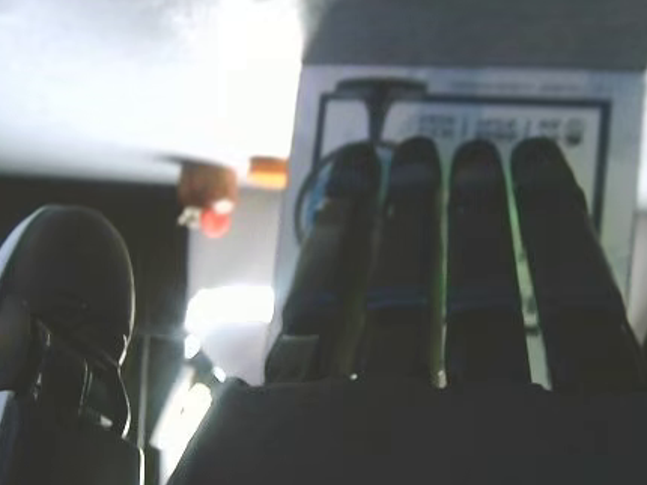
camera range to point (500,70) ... 19.3cm
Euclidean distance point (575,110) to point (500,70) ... 3.4cm
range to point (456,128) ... 19.4cm
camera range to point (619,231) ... 17.8cm
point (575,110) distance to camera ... 18.5cm
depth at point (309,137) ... 20.9cm
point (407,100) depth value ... 20.0cm
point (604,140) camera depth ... 18.2cm
